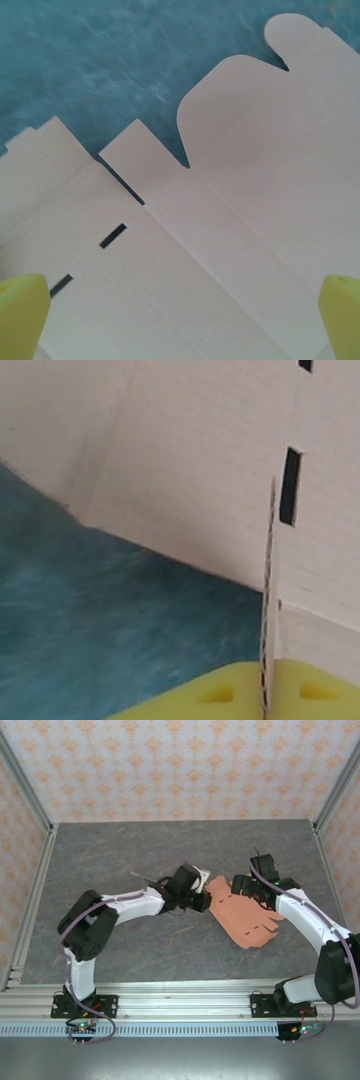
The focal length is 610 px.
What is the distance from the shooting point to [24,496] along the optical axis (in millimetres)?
153

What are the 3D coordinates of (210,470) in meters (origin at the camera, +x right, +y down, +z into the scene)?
(0.008, -0.018, 0.154)

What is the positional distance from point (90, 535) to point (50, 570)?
0.042 feet

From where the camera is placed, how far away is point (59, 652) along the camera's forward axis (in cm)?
15.3

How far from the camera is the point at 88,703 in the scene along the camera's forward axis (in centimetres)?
15.4

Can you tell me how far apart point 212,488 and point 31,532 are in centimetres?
4.5

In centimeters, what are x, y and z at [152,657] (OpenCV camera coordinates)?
(-0.6, 2.9, 16.0)

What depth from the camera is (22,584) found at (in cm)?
15.2

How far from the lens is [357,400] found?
17.7 cm

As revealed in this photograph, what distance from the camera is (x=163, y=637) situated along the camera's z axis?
161mm

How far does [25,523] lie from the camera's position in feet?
0.502

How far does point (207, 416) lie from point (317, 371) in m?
0.041

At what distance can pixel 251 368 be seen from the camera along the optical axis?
163 millimetres

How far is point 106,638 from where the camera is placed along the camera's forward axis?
0.157m

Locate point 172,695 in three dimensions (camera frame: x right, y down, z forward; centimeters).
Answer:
(-0.1, 2.0, 8.2)

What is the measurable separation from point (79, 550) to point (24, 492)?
2.0 centimetres

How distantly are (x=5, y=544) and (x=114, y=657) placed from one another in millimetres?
38
